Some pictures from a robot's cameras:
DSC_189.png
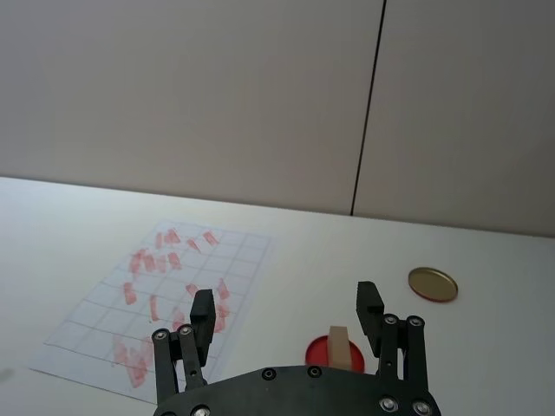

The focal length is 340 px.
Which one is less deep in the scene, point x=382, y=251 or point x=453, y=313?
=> point x=453, y=313
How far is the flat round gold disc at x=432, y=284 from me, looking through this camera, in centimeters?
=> 49.0
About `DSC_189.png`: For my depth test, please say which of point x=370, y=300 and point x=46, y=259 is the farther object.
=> point x=46, y=259
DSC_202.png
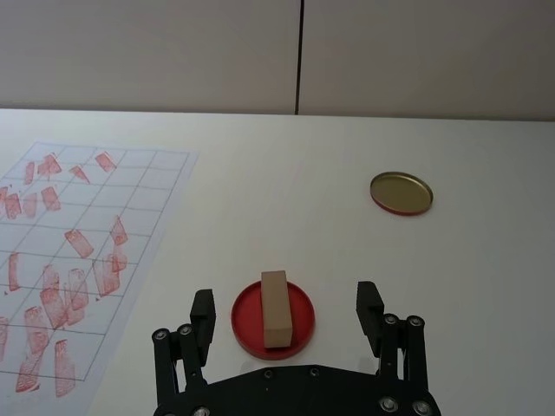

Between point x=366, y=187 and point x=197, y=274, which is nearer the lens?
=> point x=197, y=274
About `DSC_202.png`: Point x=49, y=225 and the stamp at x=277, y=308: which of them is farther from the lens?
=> point x=49, y=225
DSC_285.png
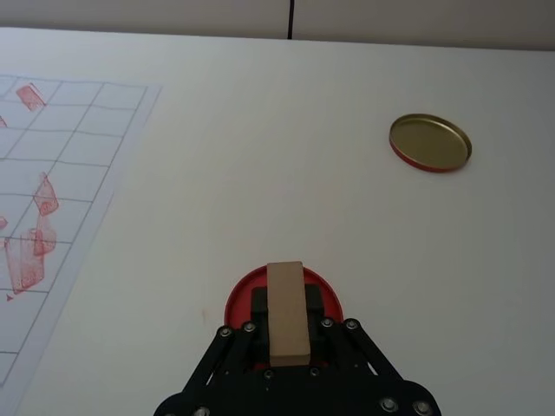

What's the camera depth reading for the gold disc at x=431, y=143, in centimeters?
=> 29.2
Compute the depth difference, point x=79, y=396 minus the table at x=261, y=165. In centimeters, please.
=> -8.0
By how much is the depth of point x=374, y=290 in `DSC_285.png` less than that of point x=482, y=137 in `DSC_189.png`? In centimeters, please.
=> 32.6
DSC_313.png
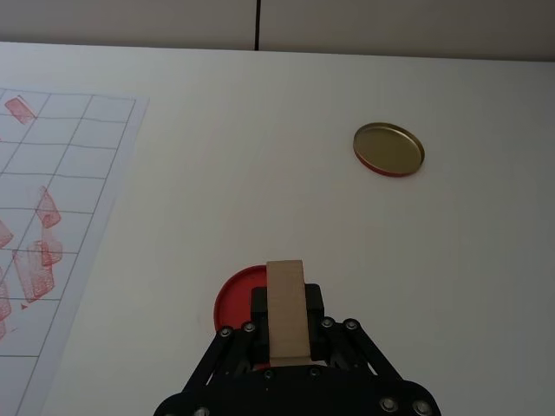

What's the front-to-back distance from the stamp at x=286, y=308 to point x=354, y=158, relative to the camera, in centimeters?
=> 14.8
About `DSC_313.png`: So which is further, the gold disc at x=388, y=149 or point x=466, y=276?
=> gold disc at x=388, y=149
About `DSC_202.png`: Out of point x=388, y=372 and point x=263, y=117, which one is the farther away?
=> point x=263, y=117
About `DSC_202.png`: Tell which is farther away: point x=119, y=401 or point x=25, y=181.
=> point x=25, y=181
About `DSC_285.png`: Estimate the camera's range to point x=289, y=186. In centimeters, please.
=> 26.2
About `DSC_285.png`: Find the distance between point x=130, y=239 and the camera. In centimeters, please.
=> 23.2
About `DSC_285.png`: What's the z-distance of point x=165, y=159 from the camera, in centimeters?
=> 26.7
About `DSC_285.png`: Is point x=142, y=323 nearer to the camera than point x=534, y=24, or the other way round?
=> point x=142, y=323
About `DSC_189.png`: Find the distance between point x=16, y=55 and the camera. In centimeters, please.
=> 60.7
